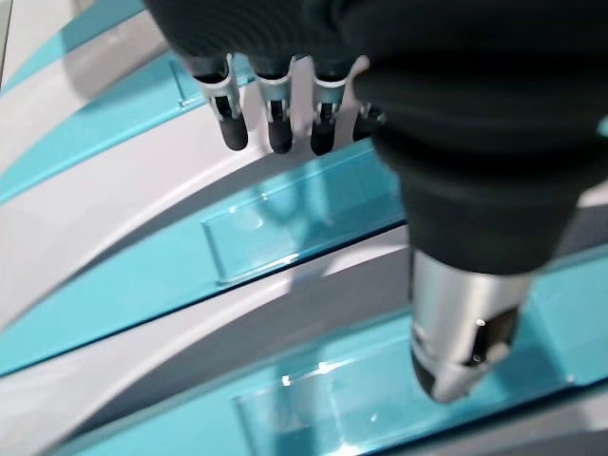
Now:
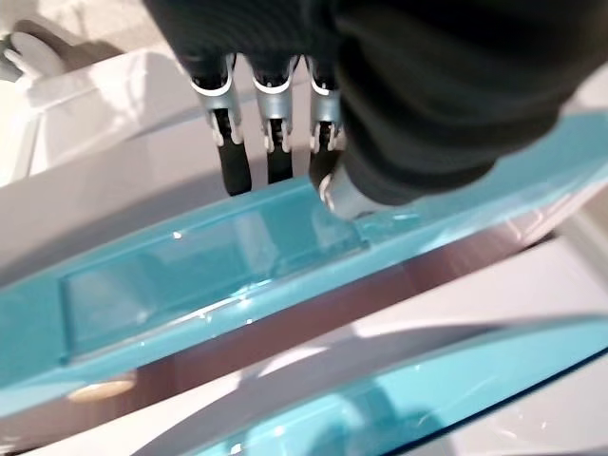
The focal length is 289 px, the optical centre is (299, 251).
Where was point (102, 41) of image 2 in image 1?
out of view
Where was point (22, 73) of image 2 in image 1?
out of view
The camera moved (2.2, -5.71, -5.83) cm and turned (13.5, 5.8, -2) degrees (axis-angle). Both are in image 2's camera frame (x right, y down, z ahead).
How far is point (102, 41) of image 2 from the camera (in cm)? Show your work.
Match in image 1: out of view, so can't triangulate
Depth by eye ≈ 55.4 cm
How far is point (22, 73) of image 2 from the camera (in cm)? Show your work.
Match in image 1: out of view, so can't triangulate
Depth by eye ≈ 45.8 cm
